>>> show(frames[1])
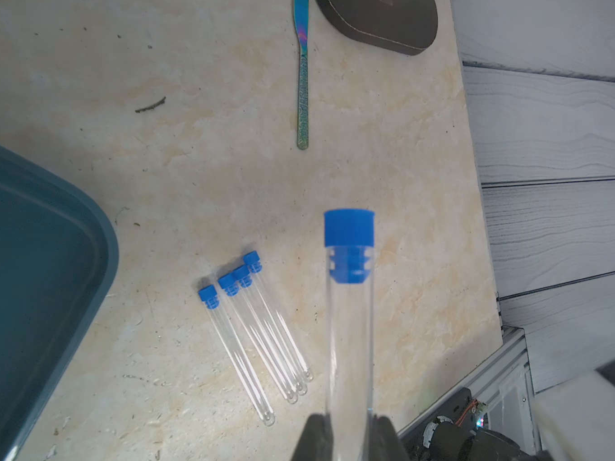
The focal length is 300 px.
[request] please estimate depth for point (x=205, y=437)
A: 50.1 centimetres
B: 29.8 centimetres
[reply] B
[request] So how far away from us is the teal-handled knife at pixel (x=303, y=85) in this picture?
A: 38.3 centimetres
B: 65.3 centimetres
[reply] A
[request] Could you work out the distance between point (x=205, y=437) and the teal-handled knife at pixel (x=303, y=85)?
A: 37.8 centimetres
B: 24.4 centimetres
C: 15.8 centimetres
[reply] A
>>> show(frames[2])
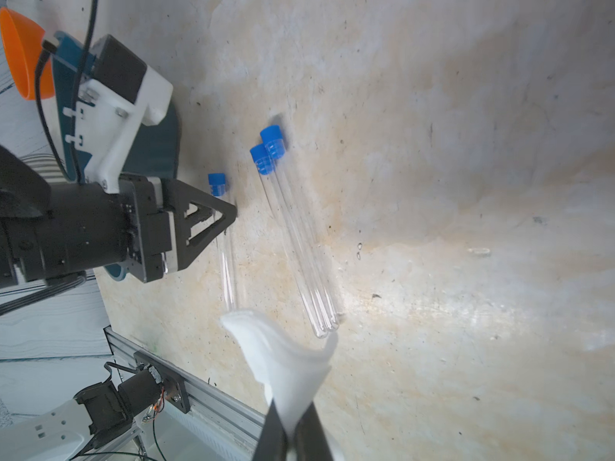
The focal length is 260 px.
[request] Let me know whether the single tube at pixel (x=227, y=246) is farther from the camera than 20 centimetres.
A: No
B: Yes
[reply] B
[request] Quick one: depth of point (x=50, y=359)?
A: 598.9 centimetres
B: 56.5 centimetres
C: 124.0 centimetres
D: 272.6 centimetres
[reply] B
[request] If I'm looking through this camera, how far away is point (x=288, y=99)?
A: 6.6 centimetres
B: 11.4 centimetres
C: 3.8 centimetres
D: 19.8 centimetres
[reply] D
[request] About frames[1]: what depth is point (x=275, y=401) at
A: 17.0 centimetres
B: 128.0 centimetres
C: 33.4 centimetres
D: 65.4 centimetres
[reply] C
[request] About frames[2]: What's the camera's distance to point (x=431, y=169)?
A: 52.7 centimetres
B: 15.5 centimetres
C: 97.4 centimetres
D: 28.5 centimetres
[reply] B
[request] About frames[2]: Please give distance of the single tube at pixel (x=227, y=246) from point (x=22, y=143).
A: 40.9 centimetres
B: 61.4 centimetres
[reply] B
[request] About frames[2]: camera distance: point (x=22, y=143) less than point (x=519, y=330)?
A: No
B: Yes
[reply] A
